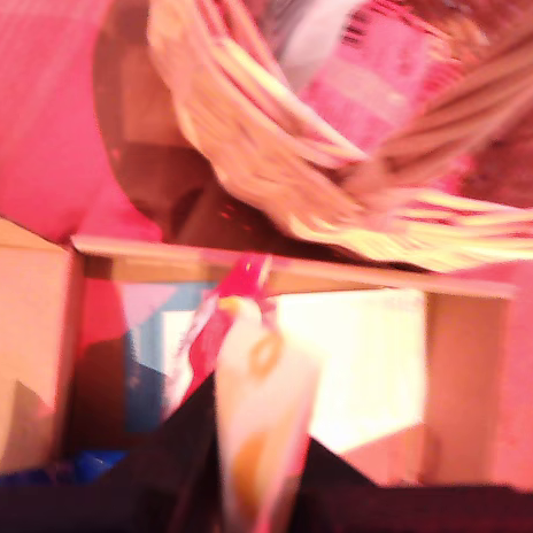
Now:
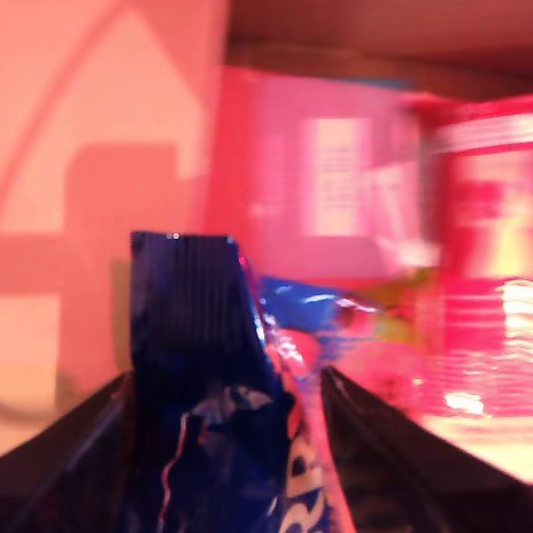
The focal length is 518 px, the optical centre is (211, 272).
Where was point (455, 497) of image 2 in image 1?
on the gripper
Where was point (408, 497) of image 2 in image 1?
on the gripper
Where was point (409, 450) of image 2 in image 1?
on the gripper
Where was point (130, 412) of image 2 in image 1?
on the gripper
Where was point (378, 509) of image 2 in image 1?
on the gripper
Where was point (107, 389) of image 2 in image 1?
on the gripper
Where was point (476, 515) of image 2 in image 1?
on the gripper
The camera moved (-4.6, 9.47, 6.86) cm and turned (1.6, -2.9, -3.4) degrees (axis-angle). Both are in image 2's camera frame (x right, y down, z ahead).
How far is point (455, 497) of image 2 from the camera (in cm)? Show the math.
Match in image 1: it moves with the camera, so can't triangulate
Estimated depth ≈ 7.3 cm
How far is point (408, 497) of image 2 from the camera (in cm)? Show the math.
Match in image 1: it moves with the camera, so can't triangulate
Estimated depth ≈ 8.5 cm
